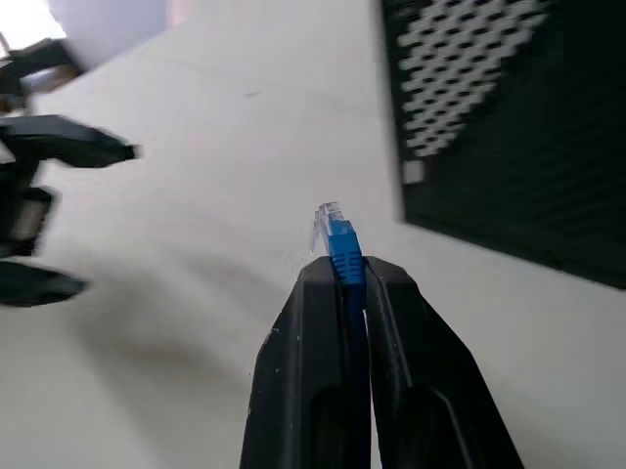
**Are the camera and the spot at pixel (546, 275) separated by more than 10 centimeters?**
yes

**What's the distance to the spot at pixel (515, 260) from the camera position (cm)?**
about 20.8 centimeters

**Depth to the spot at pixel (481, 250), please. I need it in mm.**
about 218 millimeters

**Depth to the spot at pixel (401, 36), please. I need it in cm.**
about 16.8 centimeters

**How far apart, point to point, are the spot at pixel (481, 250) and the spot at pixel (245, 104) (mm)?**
about 295 millimeters

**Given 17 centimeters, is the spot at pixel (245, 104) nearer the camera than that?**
no

